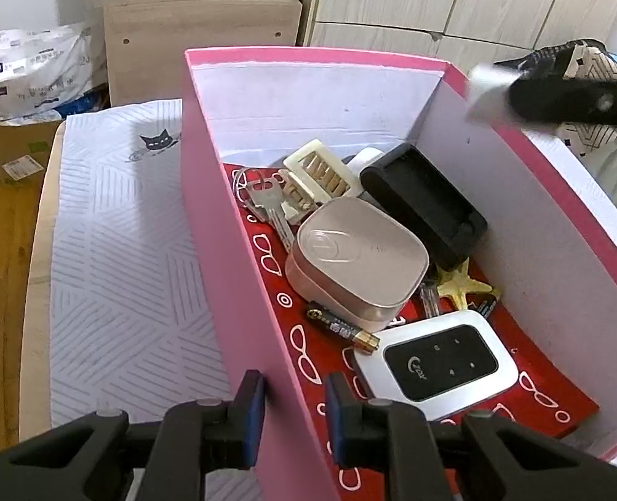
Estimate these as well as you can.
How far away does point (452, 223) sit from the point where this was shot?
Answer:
12.5 in
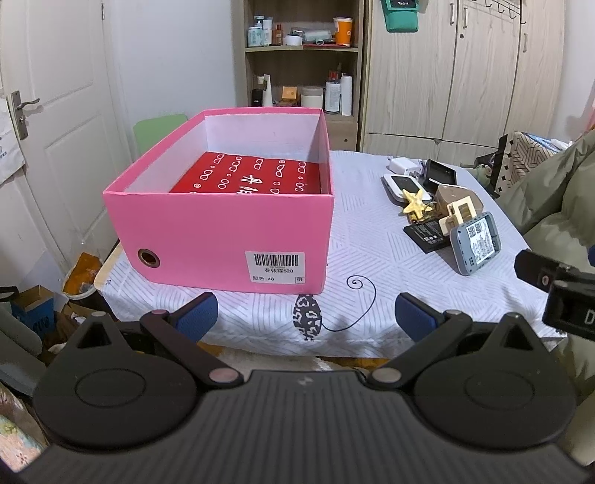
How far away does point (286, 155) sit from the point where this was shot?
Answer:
18.7 in
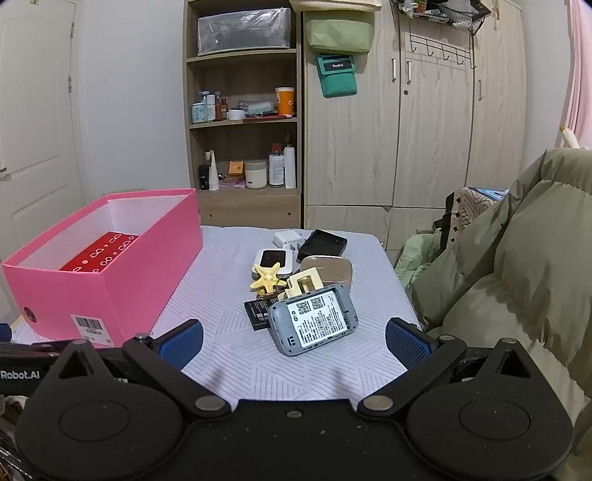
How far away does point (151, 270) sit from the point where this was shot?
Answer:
12.3 in
